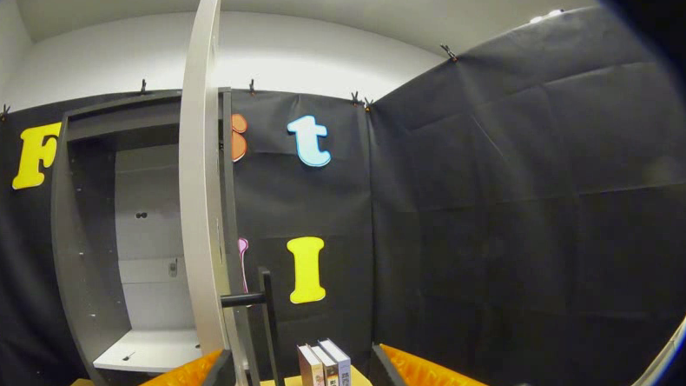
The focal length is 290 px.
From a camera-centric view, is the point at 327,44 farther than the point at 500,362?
Yes

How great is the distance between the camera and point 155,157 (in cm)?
59.2

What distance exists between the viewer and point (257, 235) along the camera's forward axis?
37.37 inches

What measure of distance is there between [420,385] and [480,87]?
33.92 inches

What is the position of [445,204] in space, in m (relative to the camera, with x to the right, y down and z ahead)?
(0.327, 0.034, 0.845)

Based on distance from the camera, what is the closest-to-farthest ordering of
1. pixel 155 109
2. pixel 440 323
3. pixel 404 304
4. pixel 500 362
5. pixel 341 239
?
pixel 155 109
pixel 500 362
pixel 440 323
pixel 404 304
pixel 341 239

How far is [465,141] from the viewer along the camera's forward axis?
0.777 meters

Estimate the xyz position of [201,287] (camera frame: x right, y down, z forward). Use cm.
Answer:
(-6.6, 5.0, 11.1)

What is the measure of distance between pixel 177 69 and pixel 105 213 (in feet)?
3.093

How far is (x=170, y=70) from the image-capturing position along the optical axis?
100.2cm

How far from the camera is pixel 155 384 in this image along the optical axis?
0.217 feet

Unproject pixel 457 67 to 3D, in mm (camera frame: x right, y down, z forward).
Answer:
(389, -471, 777)

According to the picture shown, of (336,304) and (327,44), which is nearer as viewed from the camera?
(336,304)

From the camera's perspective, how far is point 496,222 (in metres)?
0.673

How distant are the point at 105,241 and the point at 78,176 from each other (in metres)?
0.199

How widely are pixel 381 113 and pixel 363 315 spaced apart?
98.4 cm

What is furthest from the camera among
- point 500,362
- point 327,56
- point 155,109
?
point 327,56

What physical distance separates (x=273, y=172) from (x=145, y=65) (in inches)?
34.06

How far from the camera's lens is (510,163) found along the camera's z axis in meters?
0.643

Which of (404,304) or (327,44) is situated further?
(327,44)

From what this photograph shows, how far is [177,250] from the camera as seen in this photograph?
583mm

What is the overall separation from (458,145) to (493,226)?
0.291m

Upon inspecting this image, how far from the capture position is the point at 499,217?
0.665 meters
